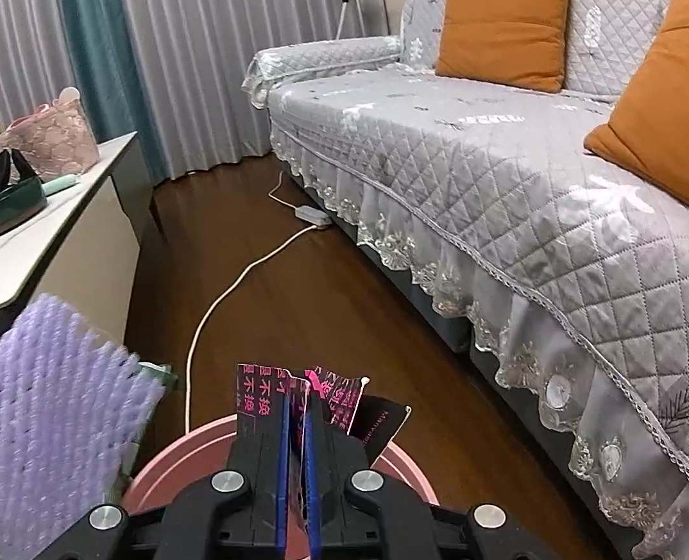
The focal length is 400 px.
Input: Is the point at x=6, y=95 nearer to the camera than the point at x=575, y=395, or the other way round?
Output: The point at x=575, y=395
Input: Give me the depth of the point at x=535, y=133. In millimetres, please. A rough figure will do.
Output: About 482 mm
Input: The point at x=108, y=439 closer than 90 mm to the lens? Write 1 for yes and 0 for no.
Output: 0
